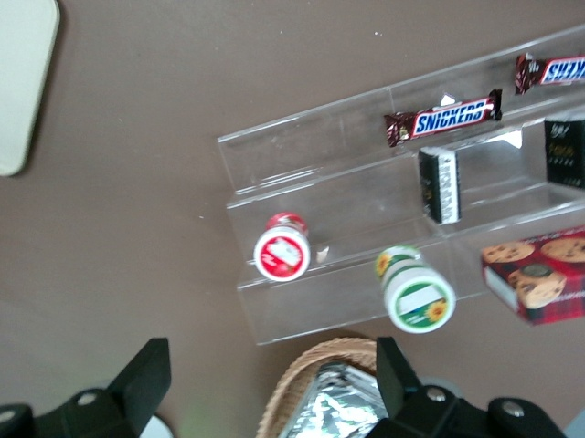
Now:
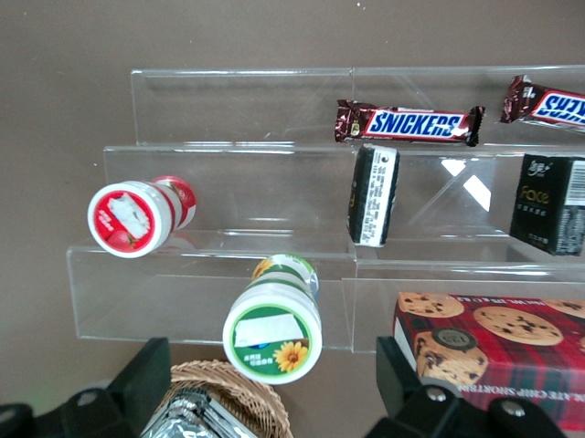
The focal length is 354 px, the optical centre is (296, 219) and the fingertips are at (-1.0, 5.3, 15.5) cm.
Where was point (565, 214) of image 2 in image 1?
out of view
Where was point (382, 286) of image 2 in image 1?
[464, 249]
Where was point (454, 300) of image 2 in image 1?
[523, 244]
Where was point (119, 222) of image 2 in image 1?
[278, 258]
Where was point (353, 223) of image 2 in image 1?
[433, 210]
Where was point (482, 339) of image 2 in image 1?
[555, 266]
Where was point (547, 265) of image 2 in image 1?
[584, 199]
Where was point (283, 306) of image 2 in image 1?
[424, 282]
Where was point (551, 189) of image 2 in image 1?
[573, 143]
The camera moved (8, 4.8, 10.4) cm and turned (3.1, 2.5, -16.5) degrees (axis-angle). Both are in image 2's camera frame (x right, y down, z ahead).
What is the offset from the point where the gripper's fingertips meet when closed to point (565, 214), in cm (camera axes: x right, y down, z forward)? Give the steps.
In image 1: out of view, so can't triangulate
Estimated depth ~ 25.7 cm
Right of the camera ~ 19.8 cm
Down from the camera ~ -0.3 cm
From the fingertips = (right, down, depth) - fingertips = (19.8, -0.3, 25.7) - (-1.0, 5.3, 15.5) = (20.8, -5.6, 10.2) cm
If I closed now, would that point be between the fingertips? no
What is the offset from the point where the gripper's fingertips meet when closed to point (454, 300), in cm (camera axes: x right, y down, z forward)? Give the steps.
In image 1: (523, 244)
Lens distortion: small, but the parallax is too slight for a reliable depth
Estimated depth ~ 25.6 cm
Right of the camera = (x - centre x) * depth / focal length = (454 - 296) * 25.6 / 354 = 11.4 cm
Down from the camera = (y - centre y) * depth / focal length = (300 - 219) * 25.6 / 354 = 5.9 cm
From the fingertips = (right, down, depth) - fingertips = (11.4, 5.9, 25.6) - (-1.0, 5.3, 15.5) = (12.4, 0.6, 10.1) cm
If I closed now, would that point be between the fingertips? no
